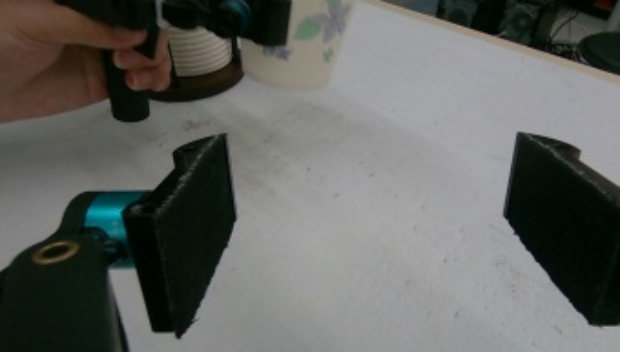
- What's nearer the camera in this picture, the surface at (495, 163) or the surface at (577, 170)?
- the surface at (577, 170)
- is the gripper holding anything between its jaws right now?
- no, nothing
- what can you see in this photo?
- black gripper jaws, a hand holding a black device, a floral cup, a white ribbed object, a white table
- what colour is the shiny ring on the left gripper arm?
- teal blue
